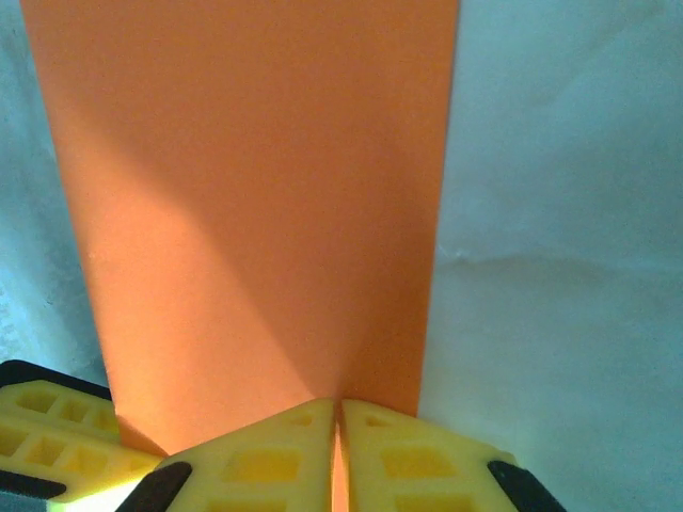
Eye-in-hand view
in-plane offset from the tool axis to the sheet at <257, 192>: left: 18 mm / up: 48 mm
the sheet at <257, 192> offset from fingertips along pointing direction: 14 mm
